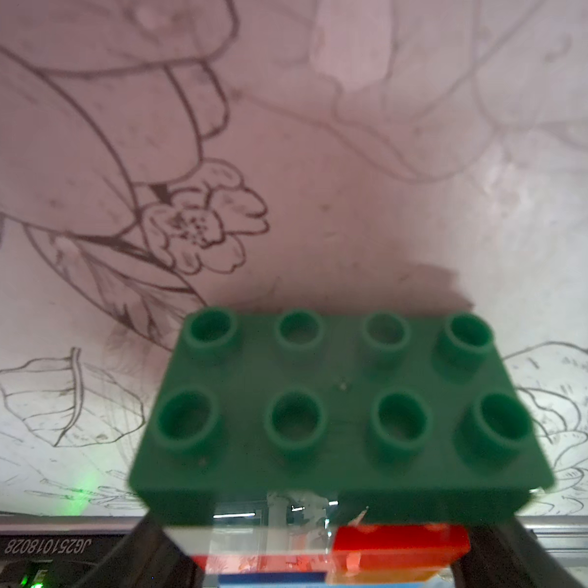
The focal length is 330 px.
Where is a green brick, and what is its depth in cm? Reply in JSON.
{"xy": [416, 456], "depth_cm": 5.4}
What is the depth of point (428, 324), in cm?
7.1
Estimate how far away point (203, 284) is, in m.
0.071
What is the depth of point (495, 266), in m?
0.067
